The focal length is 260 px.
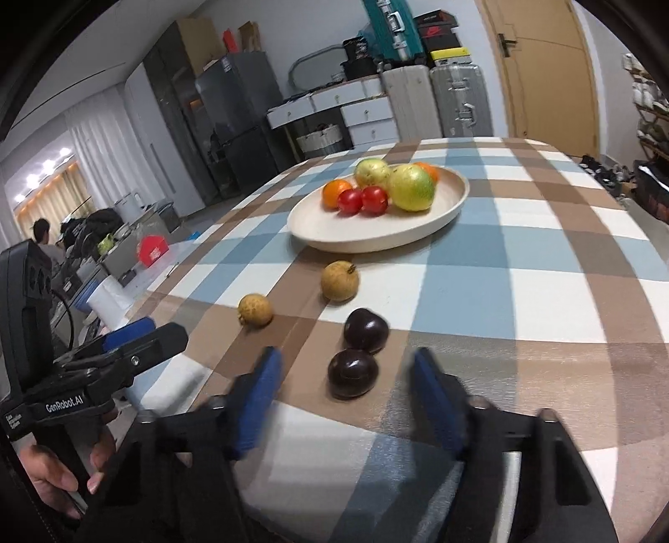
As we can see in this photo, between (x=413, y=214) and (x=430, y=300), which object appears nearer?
(x=430, y=300)

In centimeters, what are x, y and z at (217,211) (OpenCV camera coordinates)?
(-146.8, -88.4, 255.9)

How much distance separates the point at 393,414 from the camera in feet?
0.381

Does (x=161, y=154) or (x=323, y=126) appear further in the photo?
(x=161, y=154)

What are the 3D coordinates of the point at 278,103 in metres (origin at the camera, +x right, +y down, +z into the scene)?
(-0.637, -1.726, 1.859)

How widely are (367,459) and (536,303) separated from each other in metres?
0.138

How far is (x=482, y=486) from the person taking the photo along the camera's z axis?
41 mm

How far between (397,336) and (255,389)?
92mm

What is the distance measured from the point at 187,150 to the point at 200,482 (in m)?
3.186

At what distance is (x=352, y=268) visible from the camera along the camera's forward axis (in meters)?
0.178

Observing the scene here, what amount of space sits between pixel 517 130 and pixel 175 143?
11.460ft

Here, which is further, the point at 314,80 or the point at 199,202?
the point at 199,202

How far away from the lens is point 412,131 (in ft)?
4.822

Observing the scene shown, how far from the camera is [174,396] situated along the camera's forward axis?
0.160m

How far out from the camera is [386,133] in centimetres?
154.7

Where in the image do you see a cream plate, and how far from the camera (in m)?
[318,230], 0.283 m

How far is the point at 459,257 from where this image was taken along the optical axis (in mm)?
189

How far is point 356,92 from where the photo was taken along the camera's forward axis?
4.550 ft
